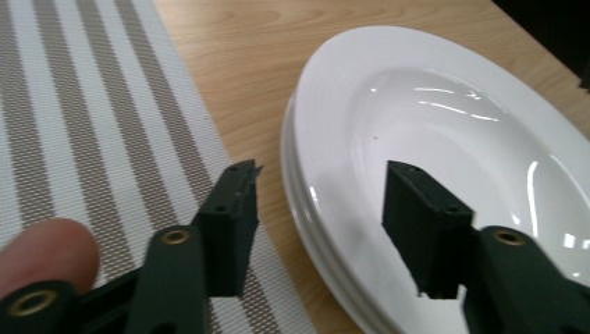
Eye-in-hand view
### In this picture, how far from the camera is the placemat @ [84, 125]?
15 centimeters

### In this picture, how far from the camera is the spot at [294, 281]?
15 centimeters

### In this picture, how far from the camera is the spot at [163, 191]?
15 centimeters

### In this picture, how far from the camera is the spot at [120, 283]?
6 centimeters

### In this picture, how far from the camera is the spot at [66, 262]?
8 centimeters

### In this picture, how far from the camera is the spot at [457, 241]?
7 centimeters

